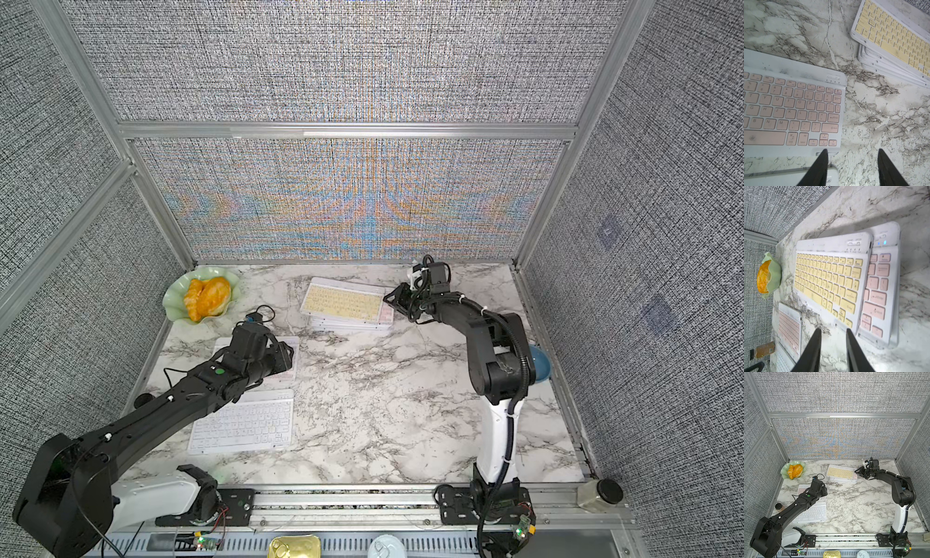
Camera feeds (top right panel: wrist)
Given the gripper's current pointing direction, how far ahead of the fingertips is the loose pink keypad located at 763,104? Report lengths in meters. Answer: 0.074 m from the fingertips.
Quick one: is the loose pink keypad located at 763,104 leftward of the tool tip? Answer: Yes
